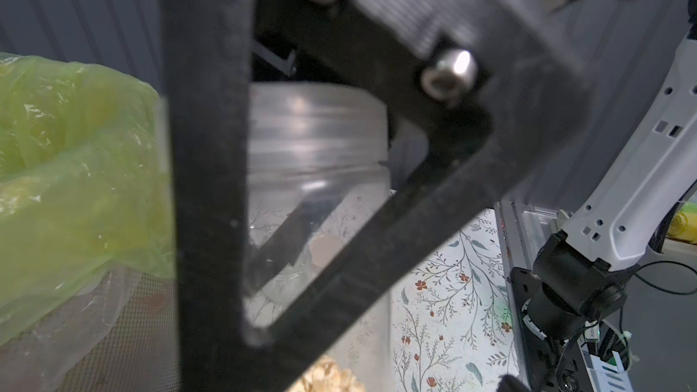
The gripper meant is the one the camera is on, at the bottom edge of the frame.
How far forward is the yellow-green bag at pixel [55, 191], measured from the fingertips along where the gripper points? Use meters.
0.064 meters

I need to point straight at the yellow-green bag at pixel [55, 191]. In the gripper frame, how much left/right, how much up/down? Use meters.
left: 0.137 meters, up: 0.041 meters

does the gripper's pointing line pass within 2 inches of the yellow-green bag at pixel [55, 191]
no

